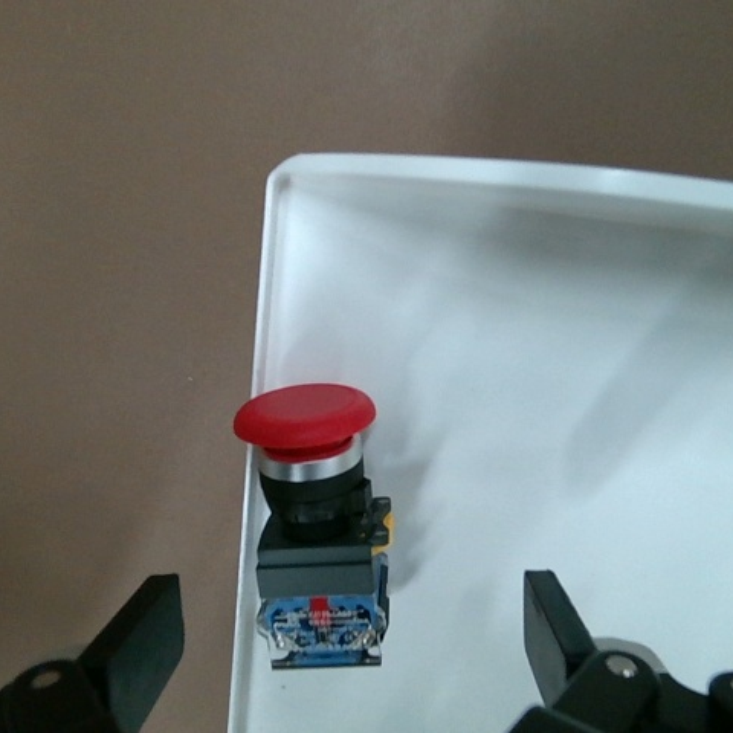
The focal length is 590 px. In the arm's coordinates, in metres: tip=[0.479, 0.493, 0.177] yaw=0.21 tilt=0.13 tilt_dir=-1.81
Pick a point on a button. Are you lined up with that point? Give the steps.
Button: at (307, 515)
Going straight down, the gripper lands at: (369, 496)
Gap right in the image: about -0.021 m
Gap up in the image: about -0.002 m
Image right, in the arm's axes = (cos(yaw), sin(yaw)) = (cos(0.21), sin(0.21)) = (0.978, 0.208)
Image up, in the arm's axes = (-sin(yaw), cos(yaw)) = (-0.208, 0.978)
Move = gap right * image right + gap up * image up = -0.021 * (0.978, 0.208) + (-0.002) * (-0.208, 0.978) = (-0.020, -0.006) m
Goal = tip + move = (0.479, 0.493) + (-0.020, -0.006) = (0.459, 0.487) m
Length of the move = sqrt((-0.020)^2 + (-0.006)^2) = 0.021 m
Lined up (within 0.02 m)? 0.021 >= 0.02, so no
